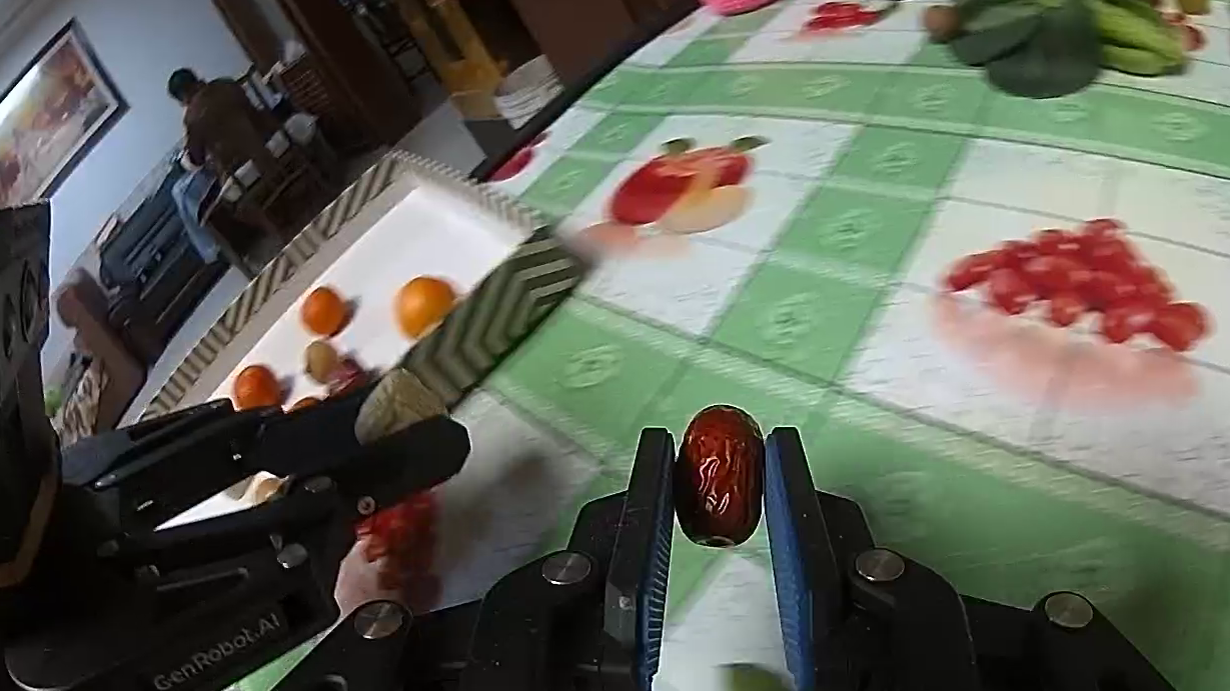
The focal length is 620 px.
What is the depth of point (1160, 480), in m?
0.130
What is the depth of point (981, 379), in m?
0.177
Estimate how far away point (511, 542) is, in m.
0.196
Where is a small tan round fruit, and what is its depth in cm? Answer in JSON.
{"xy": [320, 356], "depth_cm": 28.6}
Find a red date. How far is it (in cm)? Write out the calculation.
Position in the image: (721, 450)
Edge pixels: (714, 546), (722, 405)
Size in the image = sqrt((722 - 714)**2 + (546 - 405)**2) = 141 px
Actual size ~ 2.8 cm
Depth = focal length * actual size / size in the image = 620 * 2.8 / 141 = 12.3 cm
